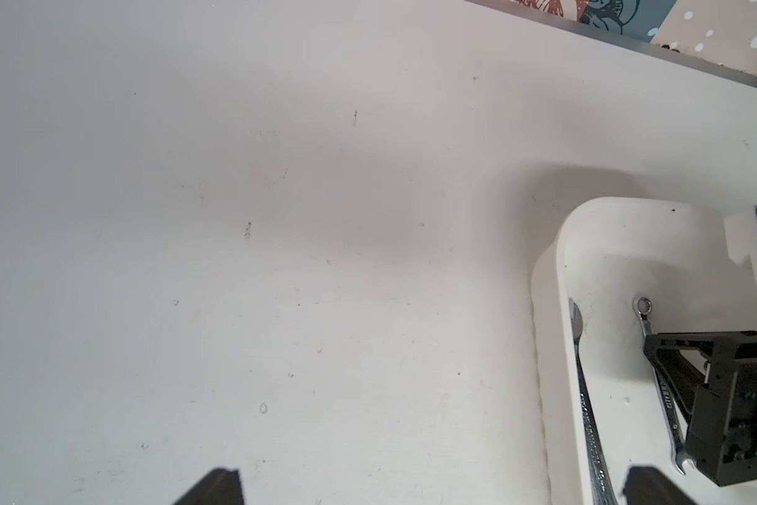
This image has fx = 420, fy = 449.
(1) If I wanted my jaws lined up with the small wrench at (x=643, y=305), how far would I slide sideways? Give it in centimeters. Tell me briefly.
Solution: 16.9 cm to the right, roughly.
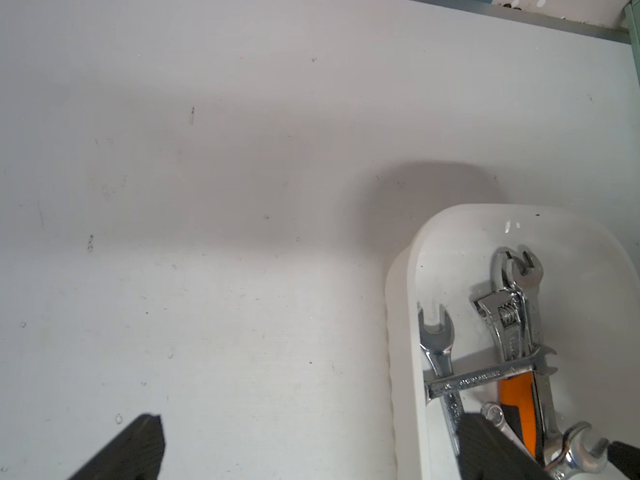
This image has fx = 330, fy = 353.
(2) If I wanted my jaws lined up with the wrench at (x=576, y=460), how far would I slide sideways? Give it in centimeters. Tell me briefly.
Solution: 18.5 cm to the right, roughly.
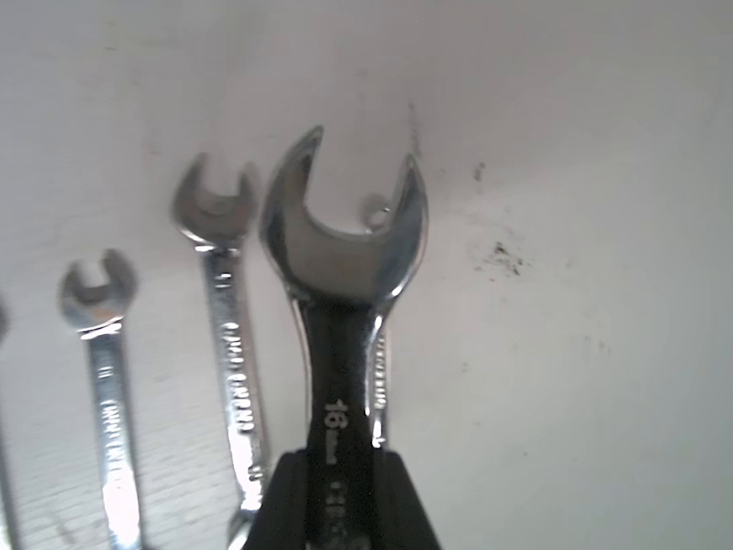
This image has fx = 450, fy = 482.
(3) If I wanted my jaws lined up with the small wrench at (x=210, y=217), how far would I slide sideways? Give it in centimeters. Tell me briefly.
Solution: 4.6 cm to the left, roughly.
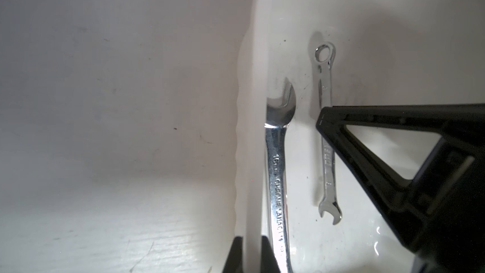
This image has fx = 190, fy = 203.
(4) If I wanted my jaws lined up with the small wrench at (x=329, y=205), how far would I slide sideways? Give it in centimeters. Tell me briefly.
Solution: 6.8 cm to the right, roughly.
